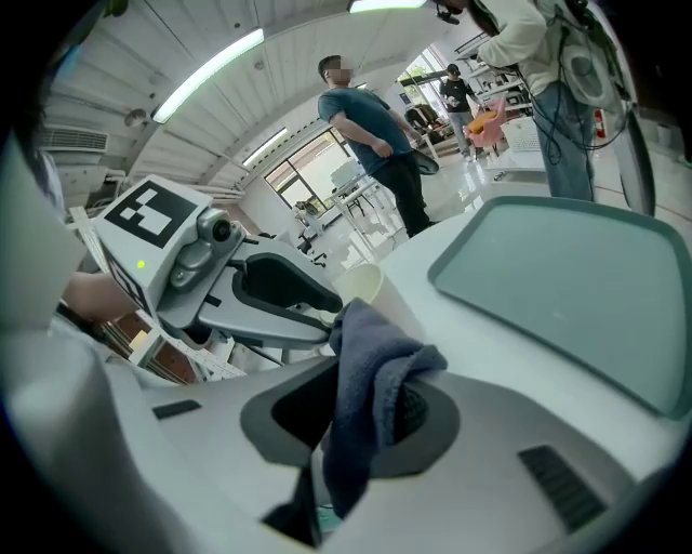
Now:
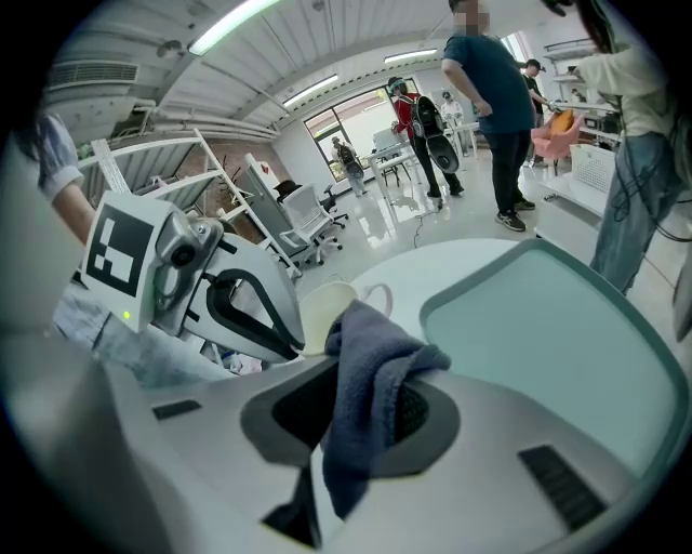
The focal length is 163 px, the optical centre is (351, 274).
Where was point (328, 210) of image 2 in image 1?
[306, 253]
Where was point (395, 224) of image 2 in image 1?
[371, 251]
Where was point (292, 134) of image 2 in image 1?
[255, 192]
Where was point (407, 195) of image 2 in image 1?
[374, 222]
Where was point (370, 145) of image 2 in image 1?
[329, 186]
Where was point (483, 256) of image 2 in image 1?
[459, 226]
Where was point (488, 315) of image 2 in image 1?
[483, 259]
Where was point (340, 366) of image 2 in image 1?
on the gripper
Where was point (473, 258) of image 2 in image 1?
[451, 230]
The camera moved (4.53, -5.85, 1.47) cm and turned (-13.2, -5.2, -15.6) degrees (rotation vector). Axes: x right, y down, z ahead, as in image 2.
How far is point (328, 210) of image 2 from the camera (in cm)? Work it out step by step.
Same point in image 1: (306, 253)
Lens distortion: small
Without the rotation = (306, 253) rotated by (13.2, 5.2, 15.6) degrees = (332, 204)
Shift in y = 204 - 210 = -6 px, too small to triangulate
Depth ≈ 215.8 cm
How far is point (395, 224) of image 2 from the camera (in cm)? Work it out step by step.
Same point in image 1: (371, 251)
Lens distortion: small
Without the rotation = (371, 251) rotated by (13.2, 5.2, 15.6) degrees = (399, 219)
Shift in y = 219 - 224 = -5 px, too small to triangulate
Depth ≈ 182.3 cm
